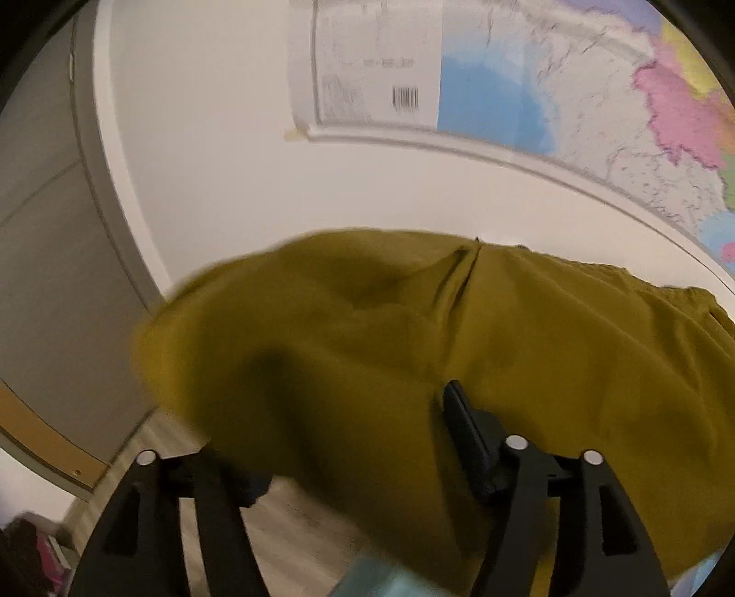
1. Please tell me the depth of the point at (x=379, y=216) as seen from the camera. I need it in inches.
12.3 inches.
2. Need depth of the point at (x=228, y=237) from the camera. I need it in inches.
19.0 inches.
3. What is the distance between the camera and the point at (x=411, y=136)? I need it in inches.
9.2 inches.
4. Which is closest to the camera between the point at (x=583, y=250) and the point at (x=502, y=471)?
The point at (x=502, y=471).
